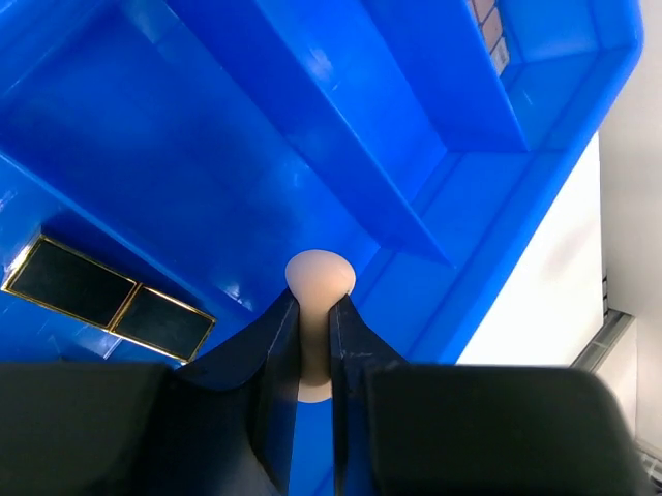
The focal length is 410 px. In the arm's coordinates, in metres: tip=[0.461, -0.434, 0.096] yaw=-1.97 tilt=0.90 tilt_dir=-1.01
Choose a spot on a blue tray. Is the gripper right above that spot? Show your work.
Blue tray: at (197, 142)
Where the gripper would land: (241, 265)
Gap right in the image ≈ -0.020 m
Gap up in the image ≈ 0.059 m
Image right, in the arm's axes = (cos(yaw), sin(yaw)) = (cos(-1.97), sin(-1.97)) = (-0.389, -0.921)
Image up, in the arm's axes = (-sin(yaw), cos(yaw)) = (0.921, -0.389)
Move = gap right × image right + gap up × image up = -0.020 × (-0.389, -0.921) + 0.059 × (0.921, -0.389) = (0.062, -0.005) m
Goal = tip + move = (0.461, -0.434) + (0.062, -0.005) = (0.523, -0.439) m
Distance to move = √(0.062² + (-0.005)²) = 0.062 m
Lined up (within 0.02 m)? 0.062 ≥ 0.02, so no
